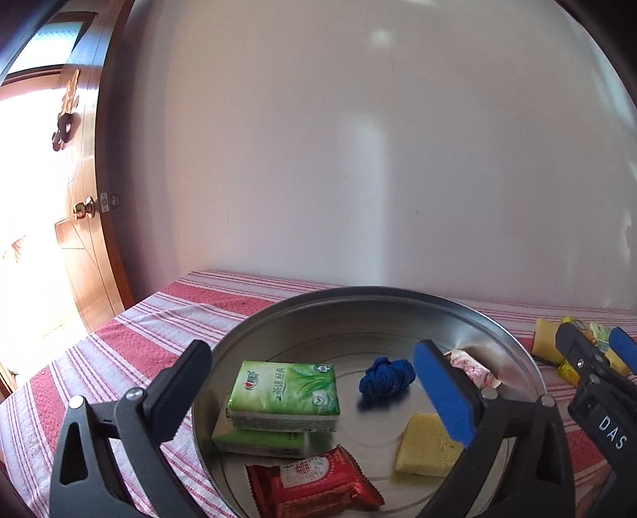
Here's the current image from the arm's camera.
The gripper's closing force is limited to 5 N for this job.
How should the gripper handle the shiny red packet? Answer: Grip it gently around its middle so the wrapper doesn't tear and the contents aren't crushed.
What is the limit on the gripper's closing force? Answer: The closing force is limited to 5 N.
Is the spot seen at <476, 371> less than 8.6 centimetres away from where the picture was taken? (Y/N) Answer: N
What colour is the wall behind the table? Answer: The wall is white.
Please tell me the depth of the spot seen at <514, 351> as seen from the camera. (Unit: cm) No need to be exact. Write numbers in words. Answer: Fifteen centimetres
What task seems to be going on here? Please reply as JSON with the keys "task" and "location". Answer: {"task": "picking up or sorting small household items", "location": "a round metal tray on a table"}
